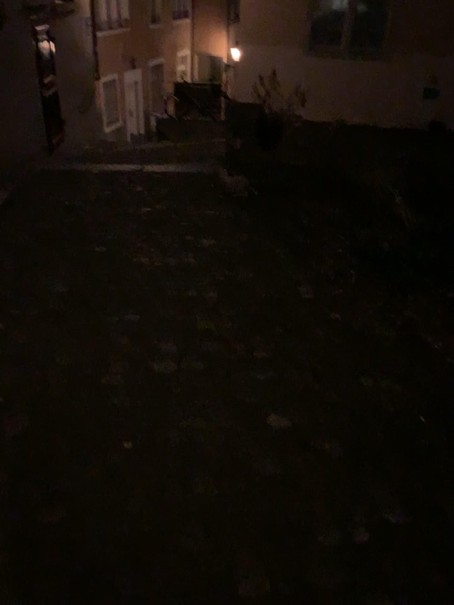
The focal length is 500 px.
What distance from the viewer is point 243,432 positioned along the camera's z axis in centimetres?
184

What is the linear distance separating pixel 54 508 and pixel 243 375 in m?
0.94

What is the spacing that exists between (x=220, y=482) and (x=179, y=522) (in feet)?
0.65

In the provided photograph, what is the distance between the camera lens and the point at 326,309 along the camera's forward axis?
2.78 m

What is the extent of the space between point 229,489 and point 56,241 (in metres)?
2.46

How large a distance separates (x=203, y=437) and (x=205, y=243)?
6.54 ft

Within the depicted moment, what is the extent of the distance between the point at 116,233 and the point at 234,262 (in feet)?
3.20

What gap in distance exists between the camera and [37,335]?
2355mm

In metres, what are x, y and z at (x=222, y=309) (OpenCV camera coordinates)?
(-0.02, 0.07, 2.70)

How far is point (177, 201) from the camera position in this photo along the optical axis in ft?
15.0

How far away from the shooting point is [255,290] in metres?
2.94

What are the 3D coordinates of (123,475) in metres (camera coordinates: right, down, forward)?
(-0.33, 0.58, 1.62)

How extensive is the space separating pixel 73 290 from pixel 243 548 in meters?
1.82

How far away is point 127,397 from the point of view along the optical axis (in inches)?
78.2

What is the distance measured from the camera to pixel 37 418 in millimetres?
1837

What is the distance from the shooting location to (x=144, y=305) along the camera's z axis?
8.85 feet

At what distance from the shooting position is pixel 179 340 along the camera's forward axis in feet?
7.86

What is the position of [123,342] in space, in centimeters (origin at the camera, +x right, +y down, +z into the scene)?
(-48, 22, 234)
